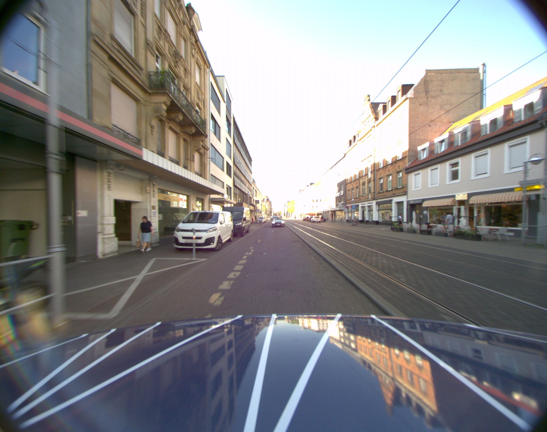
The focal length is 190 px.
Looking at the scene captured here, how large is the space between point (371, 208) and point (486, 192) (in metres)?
19.5

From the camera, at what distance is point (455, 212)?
17343mm

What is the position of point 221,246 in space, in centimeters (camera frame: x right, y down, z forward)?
(-301, 161, 1096)

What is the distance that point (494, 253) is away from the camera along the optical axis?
8444 millimetres

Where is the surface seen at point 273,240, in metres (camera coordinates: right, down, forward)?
(-0.08, 1.53, 13.42)

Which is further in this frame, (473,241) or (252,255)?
(473,241)

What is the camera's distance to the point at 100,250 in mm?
6975

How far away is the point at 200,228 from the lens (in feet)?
27.6

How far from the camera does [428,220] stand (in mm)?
20848

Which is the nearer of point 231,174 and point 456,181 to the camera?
point 456,181

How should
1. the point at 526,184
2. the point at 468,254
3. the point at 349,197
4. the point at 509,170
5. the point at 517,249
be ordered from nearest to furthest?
the point at 468,254 → the point at 517,249 → the point at 526,184 → the point at 509,170 → the point at 349,197

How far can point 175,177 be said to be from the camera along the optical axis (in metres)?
9.68

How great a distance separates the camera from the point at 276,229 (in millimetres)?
23524

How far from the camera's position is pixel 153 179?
983cm

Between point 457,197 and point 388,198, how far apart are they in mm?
11363

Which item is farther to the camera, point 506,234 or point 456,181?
point 456,181

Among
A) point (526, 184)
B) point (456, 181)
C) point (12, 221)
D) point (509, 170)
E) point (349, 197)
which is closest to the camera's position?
point (12, 221)

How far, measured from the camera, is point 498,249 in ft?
31.0

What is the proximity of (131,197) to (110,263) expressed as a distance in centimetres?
342

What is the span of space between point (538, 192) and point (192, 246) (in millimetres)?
18749

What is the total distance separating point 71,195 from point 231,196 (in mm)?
23164

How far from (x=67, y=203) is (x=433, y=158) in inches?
1063

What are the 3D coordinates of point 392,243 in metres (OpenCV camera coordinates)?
(6.69, 1.43, 10.93)
